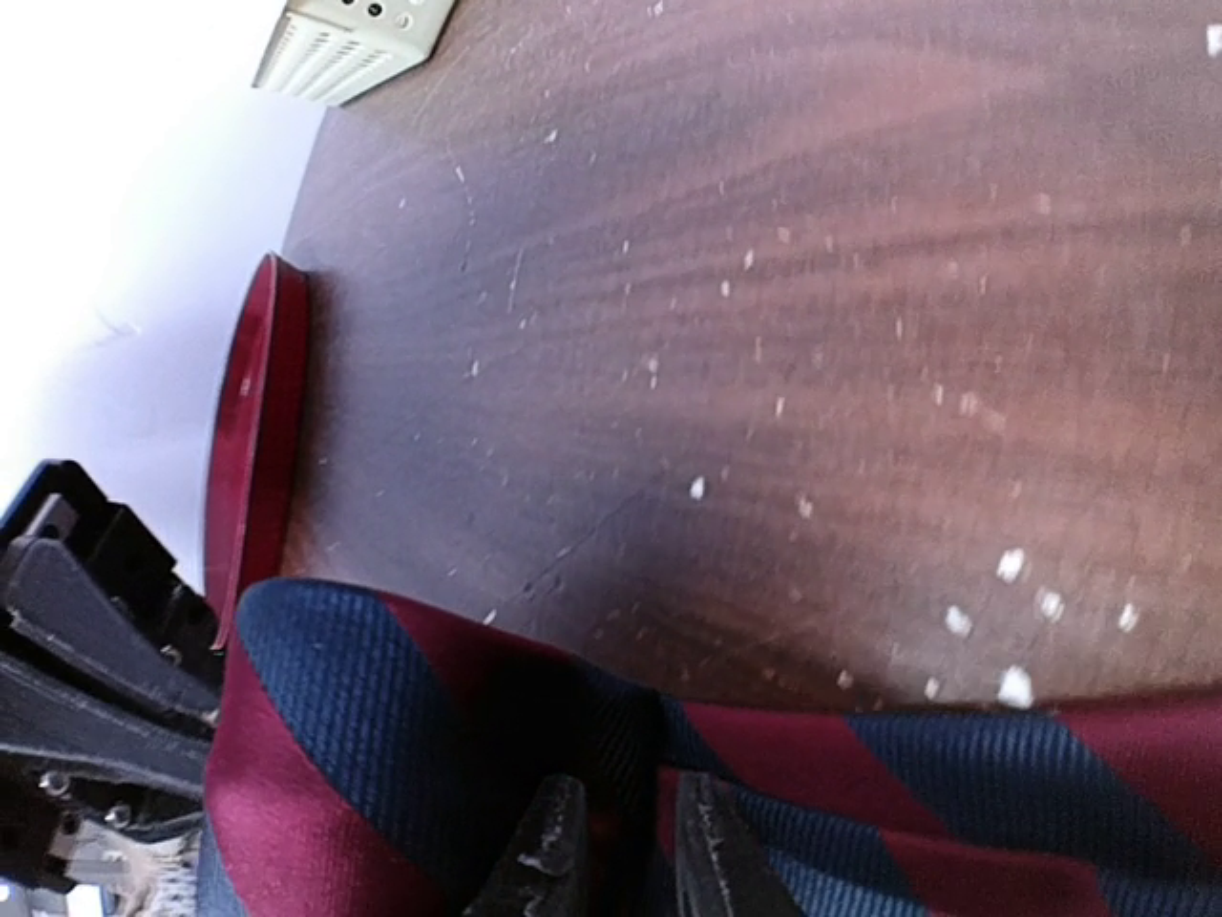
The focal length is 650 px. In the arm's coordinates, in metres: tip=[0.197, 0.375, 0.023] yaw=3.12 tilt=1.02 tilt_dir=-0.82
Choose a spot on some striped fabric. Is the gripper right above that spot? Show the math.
Striped fabric: pixel (392, 730)
Spot straight below the gripper: (629, 802)
Gap right in the image: about 0.003 m
Gap up in the image: about 0.016 m
Image right, in the arm's axes = (cos(yaw), sin(yaw)) = (cos(3.12), sin(3.12)) = (-1.000, 0.022)
Image up, in the arm's axes = (-sin(yaw), cos(yaw)) = (-0.022, -1.000)
Move = gap right * image right + gap up * image up = 0.003 * (-1.000, 0.022) + 0.016 * (-0.022, -1.000) = (-0.003, -0.016) m
Target = tip + move = (0.197, 0.375) + (-0.003, -0.016) = (0.194, 0.359) m
Distance to move = sqrt((-0.003)^2 + (-0.016)^2) = 0.016 m
Lined up (within 0.02 m)? 0.016 < 0.02, so yes
